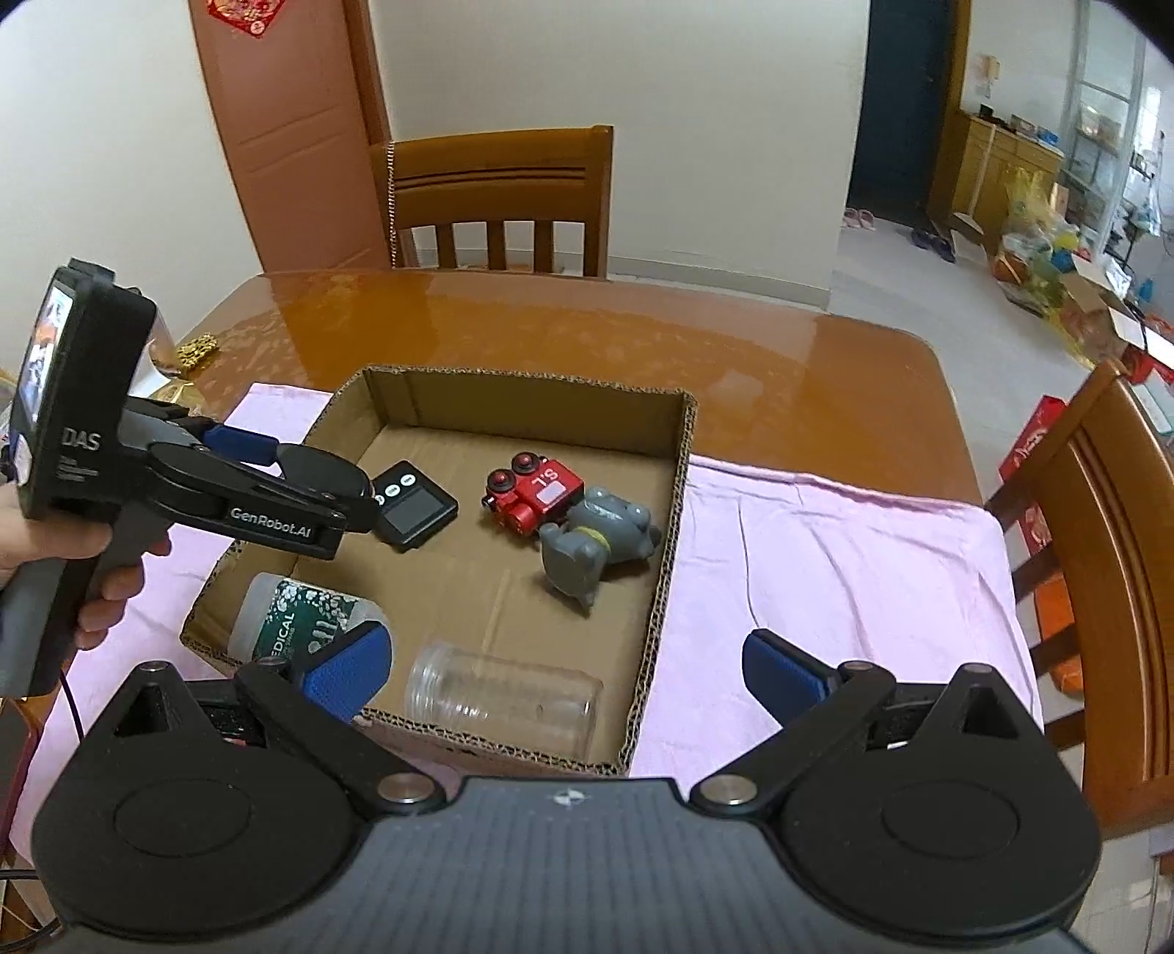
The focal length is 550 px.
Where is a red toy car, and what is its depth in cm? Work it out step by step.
Location: (527, 494)
Endpoints: (501, 523), (558, 461)
Span in pixels = √((558 - 501)² + (523 - 461)²) = 84 px
Physical span ≈ 5.4 cm
Distance = focal length × physical span / span in pixels = 550 × 5.4 / 84 = 35.4 cm
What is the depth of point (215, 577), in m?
0.267
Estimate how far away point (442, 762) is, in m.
0.260
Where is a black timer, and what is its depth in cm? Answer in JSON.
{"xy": [413, 505], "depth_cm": 35.9}
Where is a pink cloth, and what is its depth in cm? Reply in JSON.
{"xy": [902, 584], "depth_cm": 31.8}
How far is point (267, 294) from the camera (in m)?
0.650
